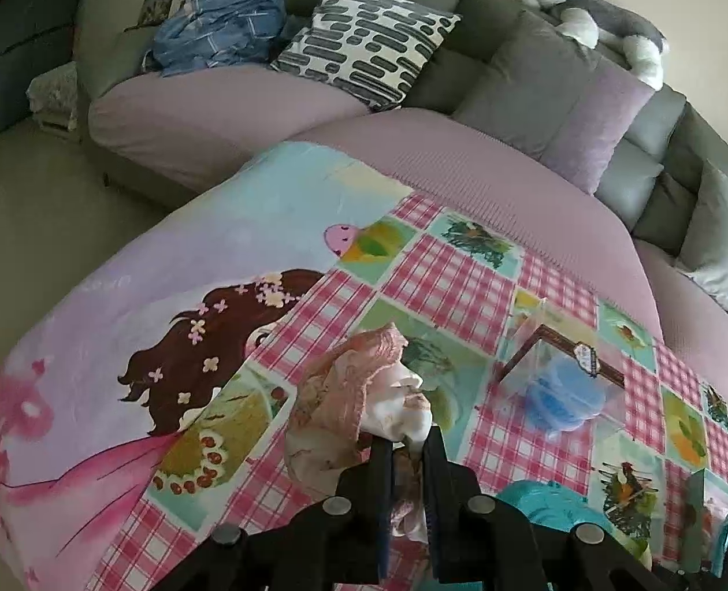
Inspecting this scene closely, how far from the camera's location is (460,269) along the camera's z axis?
37.4 cm

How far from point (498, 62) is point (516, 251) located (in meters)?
0.622

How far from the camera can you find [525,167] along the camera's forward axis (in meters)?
0.709

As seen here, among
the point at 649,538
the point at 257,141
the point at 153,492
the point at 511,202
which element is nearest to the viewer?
the point at 153,492

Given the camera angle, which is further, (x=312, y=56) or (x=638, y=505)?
(x=312, y=56)

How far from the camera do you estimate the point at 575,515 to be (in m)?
0.125

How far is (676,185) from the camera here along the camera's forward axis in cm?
72.7

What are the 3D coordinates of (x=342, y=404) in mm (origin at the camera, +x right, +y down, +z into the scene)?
(-7, 34, 108)

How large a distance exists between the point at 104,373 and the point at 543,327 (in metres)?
0.334

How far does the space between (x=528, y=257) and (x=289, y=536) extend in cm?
45.0

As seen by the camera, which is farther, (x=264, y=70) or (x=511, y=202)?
(x=264, y=70)

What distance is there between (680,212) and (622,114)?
36.5 cm

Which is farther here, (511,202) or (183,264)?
(511,202)

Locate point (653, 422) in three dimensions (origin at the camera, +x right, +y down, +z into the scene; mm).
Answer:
(333, 135, 287)

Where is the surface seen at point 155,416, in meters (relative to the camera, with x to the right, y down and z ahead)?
(-0.142, 0.074, 0.197)

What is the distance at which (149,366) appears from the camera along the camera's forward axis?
21.9 cm

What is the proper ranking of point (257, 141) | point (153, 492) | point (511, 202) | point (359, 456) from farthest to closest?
point (257, 141), point (511, 202), point (153, 492), point (359, 456)

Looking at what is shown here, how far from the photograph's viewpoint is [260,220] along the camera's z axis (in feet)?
1.156

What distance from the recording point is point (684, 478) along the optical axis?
237mm

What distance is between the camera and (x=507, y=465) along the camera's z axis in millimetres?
228

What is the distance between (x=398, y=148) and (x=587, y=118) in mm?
504

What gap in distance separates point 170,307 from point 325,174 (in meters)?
0.272

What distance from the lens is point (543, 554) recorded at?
5.3 cm
